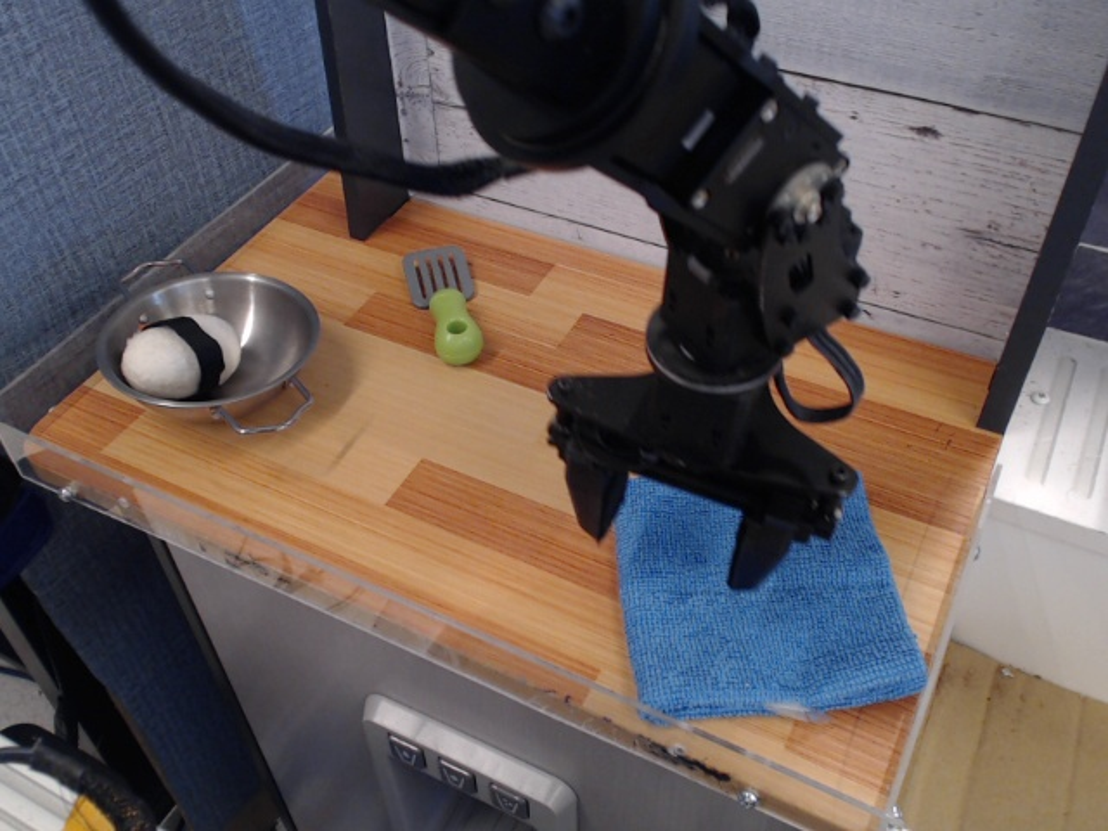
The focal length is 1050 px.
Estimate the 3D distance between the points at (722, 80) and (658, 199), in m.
0.027
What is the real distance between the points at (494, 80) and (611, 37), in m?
0.025
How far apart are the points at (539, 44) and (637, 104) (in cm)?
2.1
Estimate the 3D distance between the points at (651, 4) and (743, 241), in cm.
7.9
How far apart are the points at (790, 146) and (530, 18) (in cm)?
8.3
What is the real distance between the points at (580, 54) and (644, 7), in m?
0.013
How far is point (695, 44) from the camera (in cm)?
19.9
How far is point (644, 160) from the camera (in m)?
0.213
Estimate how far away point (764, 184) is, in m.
0.232
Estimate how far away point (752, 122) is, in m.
0.216
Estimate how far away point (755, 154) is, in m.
0.224
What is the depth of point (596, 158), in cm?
20.7
